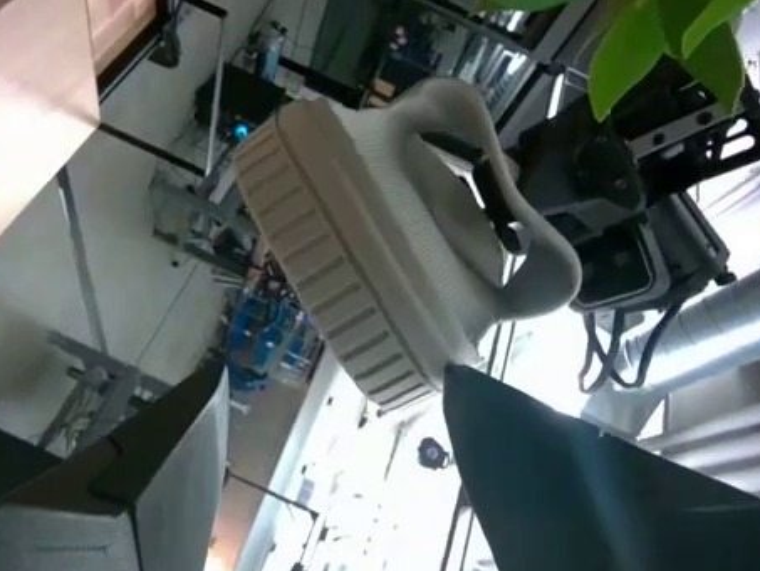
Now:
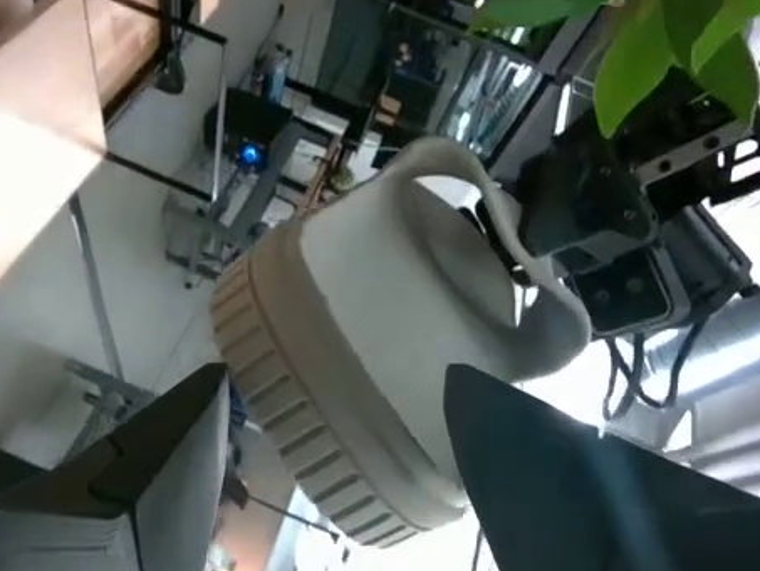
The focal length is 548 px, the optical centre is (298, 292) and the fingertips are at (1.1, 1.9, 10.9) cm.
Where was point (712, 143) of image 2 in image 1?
[704, 119]
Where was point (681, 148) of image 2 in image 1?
[676, 122]
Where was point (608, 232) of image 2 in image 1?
[600, 200]
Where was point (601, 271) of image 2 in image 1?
[590, 243]
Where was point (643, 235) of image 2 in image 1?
[633, 206]
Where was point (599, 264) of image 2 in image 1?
[589, 235]
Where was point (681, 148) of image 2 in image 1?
[676, 122]
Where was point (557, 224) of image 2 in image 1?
[552, 187]
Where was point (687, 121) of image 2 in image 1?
[680, 100]
